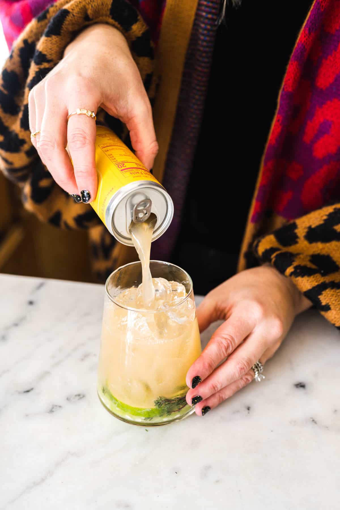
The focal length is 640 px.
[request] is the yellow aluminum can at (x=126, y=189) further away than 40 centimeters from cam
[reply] yes
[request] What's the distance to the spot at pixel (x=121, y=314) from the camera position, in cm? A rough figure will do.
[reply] 54 centimeters
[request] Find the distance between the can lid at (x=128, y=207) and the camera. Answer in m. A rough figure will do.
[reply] 0.50 meters
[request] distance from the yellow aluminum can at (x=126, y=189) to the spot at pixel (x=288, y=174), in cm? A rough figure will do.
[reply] 32 centimeters
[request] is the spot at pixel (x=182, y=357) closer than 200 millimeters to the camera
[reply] no
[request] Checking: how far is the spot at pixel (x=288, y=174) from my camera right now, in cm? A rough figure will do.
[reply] 75 centimeters
